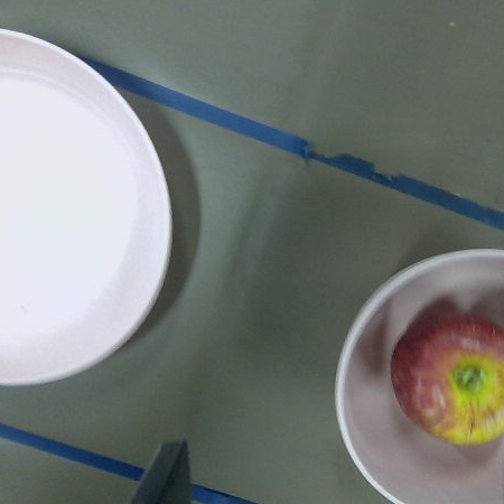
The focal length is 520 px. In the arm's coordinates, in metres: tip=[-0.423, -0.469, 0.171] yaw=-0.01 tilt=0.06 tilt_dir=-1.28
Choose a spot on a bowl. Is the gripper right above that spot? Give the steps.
Bowl: pixel (446, 482)
Where the gripper would land: (317, 310)
Offset right in the picture ~ 0.074 m
Offset up in the picture ~ -0.095 m
Picture right, in the arm's axes = (cos(yaw), sin(yaw)) = (cos(-0.01), sin(-0.01)) = (1.000, -0.010)
Picture up, in the arm's axes = (-sin(yaw), cos(yaw)) = (0.010, 1.000)
Move = offset right * picture right + offset up * picture up = 0.074 * (1.000, -0.010) + (-0.095) * (0.010, 1.000) = (0.073, -0.096) m
Target = tip + move = (-0.423, -0.469) + (0.073, -0.096) = (-0.350, -0.565) m
Length of the move = sqrt(0.073**2 + (-0.096)**2) = 0.121 m
Lined up (within 0.02 m)? 0.121 >= 0.02, so no
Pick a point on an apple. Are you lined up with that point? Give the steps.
Apple: pixel (455, 364)
Where the gripper would land: (317, 310)
Offset right in the picture ~ 0.068 m
Offset up in the picture ~ -0.012 m
Picture right, in the arm's axes = (cos(yaw), sin(yaw)) = (cos(-0.01), sin(-0.01)) = (1.000, -0.010)
Picture up, in the arm's axes = (-sin(yaw), cos(yaw)) = (0.010, 1.000)
Move = offset right * picture right + offset up * picture up = 0.068 * (1.000, -0.010) + (-0.012) * (0.010, 1.000) = (0.068, -0.013) m
Target = tip + move = (-0.423, -0.469) + (0.068, -0.013) = (-0.355, -0.482) m
Length of the move = sqrt(0.068**2 + (-0.013)**2) = 0.069 m
Lined up (within 0.02 m)? 0.069 >= 0.02, so no
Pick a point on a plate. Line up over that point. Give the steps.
Plate: pixel (57, 206)
Where the gripper would land: (317, 310)
Offset right in the picture ~ -0.158 m
Offset up in the picture ~ 0.067 m
Picture right, in the arm's axes = (cos(yaw), sin(yaw)) = (cos(-0.01), sin(-0.01)) = (1.000, -0.010)
Picture up, in the arm's axes = (-sin(yaw), cos(yaw)) = (0.010, 1.000)
Move = offset right * picture right + offset up * picture up = -0.158 * (1.000, -0.010) + 0.067 * (0.010, 1.000) = (-0.157, 0.069) m
Target = tip + move = (-0.423, -0.469) + (-0.157, 0.069) = (-0.580, -0.400) m
Length of the move = sqrt((-0.157)**2 + 0.069**2) = 0.171 m
Already lined up (within 0.02 m)? 0.171 >= 0.02, so no
